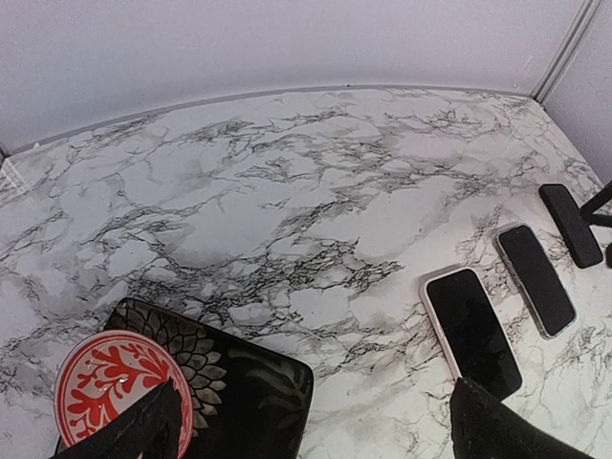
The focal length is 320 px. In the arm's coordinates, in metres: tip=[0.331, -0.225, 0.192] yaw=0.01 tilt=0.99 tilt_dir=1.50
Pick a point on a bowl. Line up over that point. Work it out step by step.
Bowl: at (116, 365)
Where the gripper would land: (290, 410)
Gap right in the image ≈ -0.147 m
Gap up in the image ≈ 0.020 m
Image right, in the arm's axes = (cos(yaw), sin(yaw)) = (cos(0.01), sin(0.01)) = (1.000, 0.010)
Image up, in the arm's axes = (-sin(yaw), cos(yaw)) = (-0.010, 1.000)
Move = gap right * image right + gap up * image up = -0.147 * (1.000, 0.010) + 0.020 * (-0.010, 1.000) = (-0.147, 0.019) m
Goal = tip + move = (0.331, -0.225) + (-0.147, 0.019) = (0.184, -0.206) m
Distance to move = sqrt((-0.147)^2 + 0.019^2) = 0.148 m
Lined up before the move (within 0.02 m)? 0.148 >= 0.02, so no
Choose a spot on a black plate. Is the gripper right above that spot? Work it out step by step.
Black plate: at (251, 392)
Where the gripper would land: (290, 410)
Gap right in the image ≈ -0.032 m
Gap up in the image ≈ 0.014 m
Image right, in the arm's axes = (cos(yaw), sin(yaw)) = (cos(0.01), sin(0.01)) = (1.000, 0.010)
Image up, in the arm's axes = (-sin(yaw), cos(yaw)) = (-0.010, 1.000)
Move = gap right * image right + gap up * image up = -0.032 * (1.000, 0.010) + 0.014 * (-0.010, 1.000) = (-0.032, 0.014) m
Goal = tip + move = (0.331, -0.225) + (-0.032, 0.014) = (0.299, -0.211) m
Distance to move = sqrt((-0.032)^2 + 0.014^2) = 0.035 m
Lined up (within 0.02 m)? 0.035 >= 0.02, so no
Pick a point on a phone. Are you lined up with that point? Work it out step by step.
Phone: at (470, 334)
Where the gripper would land: (290, 410)
Gap right in the image ≈ 0.180 m
Gap up in the image ≈ 0.062 m
Image right, in the arm's axes = (cos(yaw), sin(yaw)) = (cos(0.01), sin(0.01)) = (1.000, 0.010)
Image up, in the arm's axes = (-sin(yaw), cos(yaw)) = (-0.010, 1.000)
Move = gap right * image right + gap up * image up = 0.180 * (1.000, 0.010) + 0.062 * (-0.010, 1.000) = (0.179, 0.064) m
Goal = tip + move = (0.331, -0.225) + (0.179, 0.064) = (0.510, -0.161) m
Distance to move = sqrt(0.179^2 + 0.064^2) = 0.190 m
Lined up (within 0.02 m)? 0.190 >= 0.02, so no
